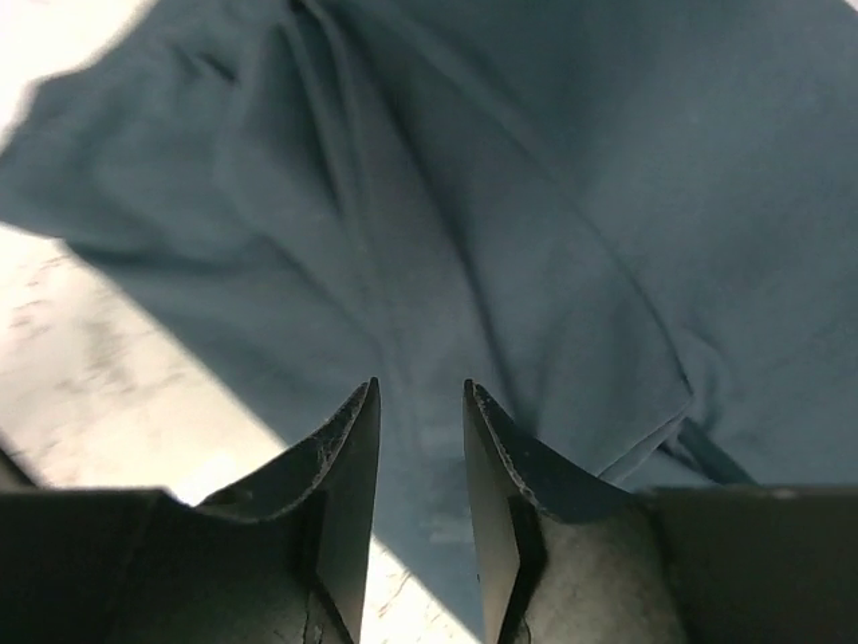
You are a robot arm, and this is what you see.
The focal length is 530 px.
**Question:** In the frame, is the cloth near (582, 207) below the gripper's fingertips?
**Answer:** No.

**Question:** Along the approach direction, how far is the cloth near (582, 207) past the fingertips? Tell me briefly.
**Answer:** Estimated 6.9 centimeters.

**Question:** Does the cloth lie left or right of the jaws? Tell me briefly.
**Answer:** Confirmed: right.

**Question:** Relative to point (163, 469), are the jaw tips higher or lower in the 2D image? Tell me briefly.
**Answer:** In the 2D image, the jaw tips appear higher than point (163, 469).

